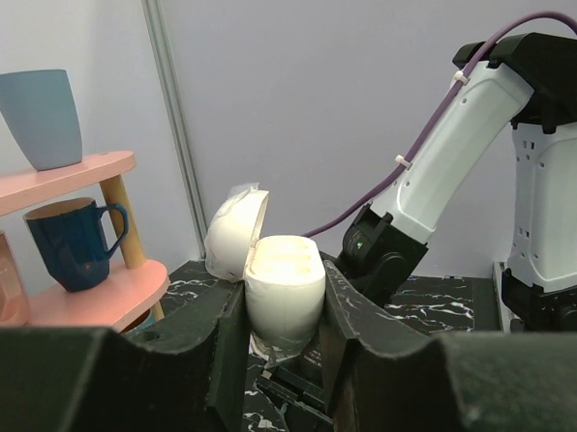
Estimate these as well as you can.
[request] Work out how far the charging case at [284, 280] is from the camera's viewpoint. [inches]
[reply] about 4.4 in
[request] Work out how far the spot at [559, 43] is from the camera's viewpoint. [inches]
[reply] about 12.6 in
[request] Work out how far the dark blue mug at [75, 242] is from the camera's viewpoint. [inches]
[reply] about 18.2 in
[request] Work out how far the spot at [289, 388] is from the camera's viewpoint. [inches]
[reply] about 15.1 in
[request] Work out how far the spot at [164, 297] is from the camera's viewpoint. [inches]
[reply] about 33.9 in
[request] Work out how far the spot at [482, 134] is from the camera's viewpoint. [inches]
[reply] about 14.1 in
